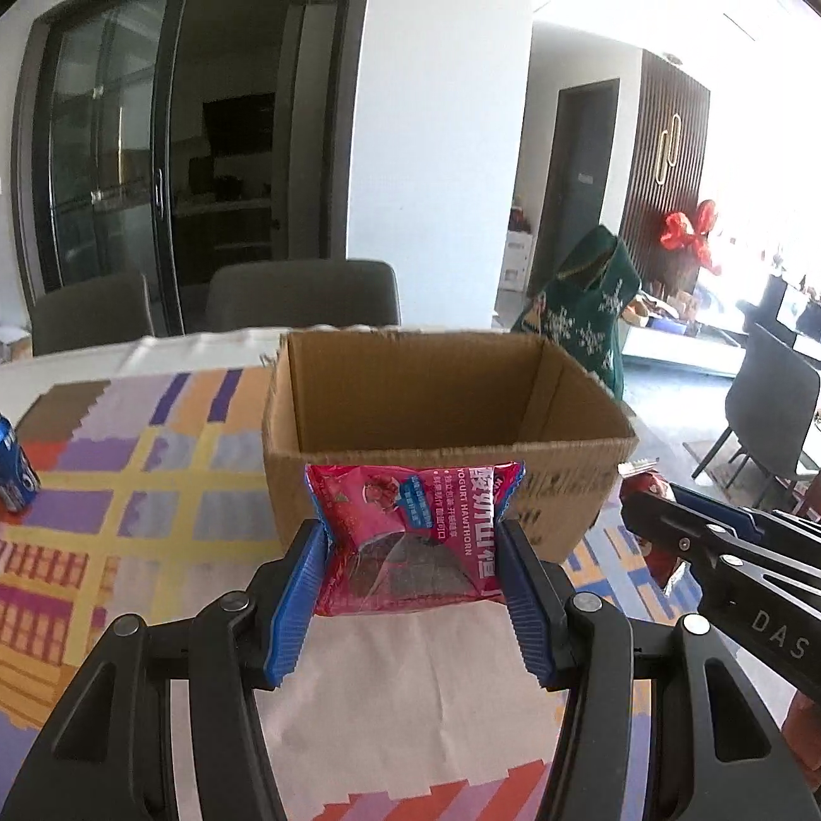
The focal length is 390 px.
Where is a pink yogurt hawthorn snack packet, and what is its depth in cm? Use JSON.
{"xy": [412, 537], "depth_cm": 11.8}
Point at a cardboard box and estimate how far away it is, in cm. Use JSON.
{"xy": [352, 397], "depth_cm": 33.5}
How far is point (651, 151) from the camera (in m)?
1.614
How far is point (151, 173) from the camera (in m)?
1.002
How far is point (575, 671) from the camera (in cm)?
6.1
